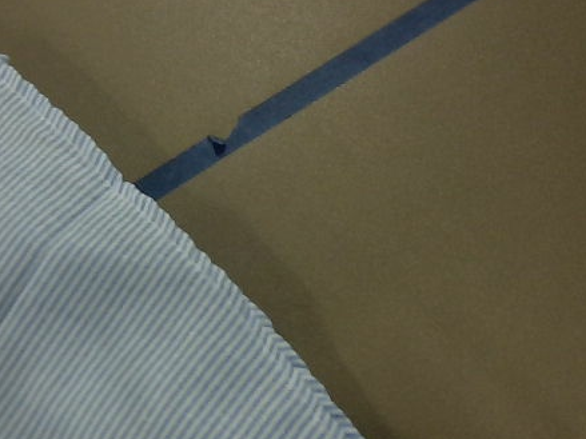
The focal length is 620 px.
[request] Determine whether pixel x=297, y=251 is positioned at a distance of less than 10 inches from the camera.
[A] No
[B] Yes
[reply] B
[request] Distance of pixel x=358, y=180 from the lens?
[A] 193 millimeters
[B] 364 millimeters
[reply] A
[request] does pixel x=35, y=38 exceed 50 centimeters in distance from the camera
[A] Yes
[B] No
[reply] B
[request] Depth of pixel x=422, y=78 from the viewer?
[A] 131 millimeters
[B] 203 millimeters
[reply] B
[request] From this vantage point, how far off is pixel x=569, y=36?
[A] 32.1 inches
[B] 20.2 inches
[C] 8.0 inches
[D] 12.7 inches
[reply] C
